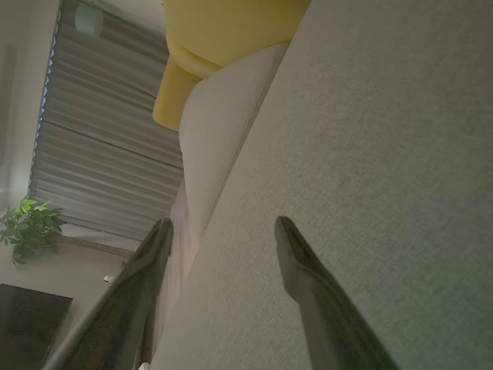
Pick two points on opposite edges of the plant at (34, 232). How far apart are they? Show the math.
Real span ≈ 65.4 cm
Endpoints: (18, 207), (47, 251)
Span in pixels = √((47 - 18)² + (251 - 207)²) = 53 px
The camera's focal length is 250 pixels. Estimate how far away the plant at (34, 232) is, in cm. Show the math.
Distance from the camera = focal length · real span / span in pixels = 250 · 65.4 / 53 = 308.5 cm
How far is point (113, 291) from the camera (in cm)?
7.1
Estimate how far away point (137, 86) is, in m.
3.319
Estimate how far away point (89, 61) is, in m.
3.079
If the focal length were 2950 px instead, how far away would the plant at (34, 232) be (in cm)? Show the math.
Distance from the camera = focal length · real span / span in pixels = 2950 · 65.4 / 53 = 3640.2 cm
